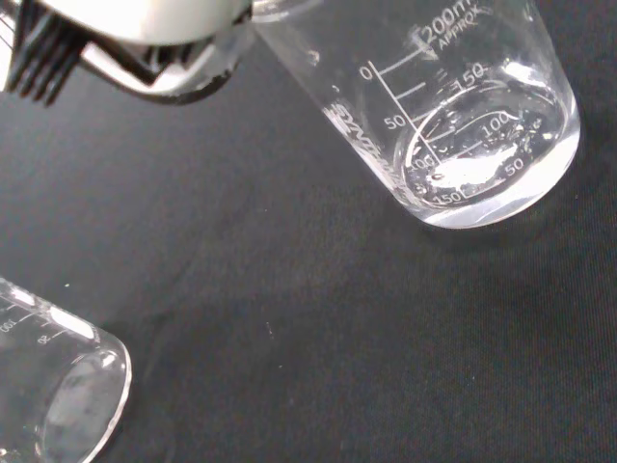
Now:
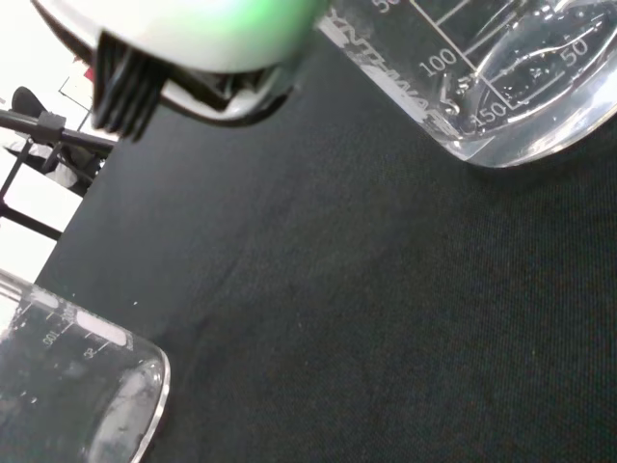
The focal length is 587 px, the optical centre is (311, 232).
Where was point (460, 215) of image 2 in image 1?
[412, 261]
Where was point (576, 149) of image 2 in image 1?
[504, 224]
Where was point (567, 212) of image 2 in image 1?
[497, 276]
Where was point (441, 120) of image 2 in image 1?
[412, 195]
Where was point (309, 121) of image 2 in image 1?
[257, 134]
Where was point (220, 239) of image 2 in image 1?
[167, 236]
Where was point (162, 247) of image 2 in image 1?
[92, 230]
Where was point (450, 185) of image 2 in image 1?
[403, 233]
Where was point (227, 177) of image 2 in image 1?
[165, 170]
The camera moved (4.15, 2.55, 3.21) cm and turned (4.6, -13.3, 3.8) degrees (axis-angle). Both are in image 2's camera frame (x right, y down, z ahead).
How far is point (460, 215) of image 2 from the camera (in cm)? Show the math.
Match in image 1: (412, 261)
Lens distortion: small
Corrected for the turn = (412, 261) rotated by (-4.6, 13.3, -3.8) degrees = (566, 300)
Shift in x = 566 - 460 = 106 px
Pixels from centre = 566 - 311 = 255 px
Depth = (focal length × move right - pixels from centre × move ahead) / shift = (587 × 4.15 - 255 × 3.21) / 106 = (2436.05 - 818.55) / 106 = 1617.5 / 106 = 15.3 cm
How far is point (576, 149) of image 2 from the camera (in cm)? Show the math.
Match in image 1: (504, 224)
Lens distortion: small
Corrected for the turn = (504, 224) rotated by (-4.6, 13.3, -3.8) degrees = (672, 254)
Shift in y = 254 - 149 = 105 px
Pixels from centre = 254 - 232 = 22 px
Depth = (focal length × move down - pixels from centre × move ahead) / shift = (587 × 2.55 - 22 × 3.21) / 105 = (1496.85 - 70.62) / 105 = 1426.23 / 105 = 13.6 cm
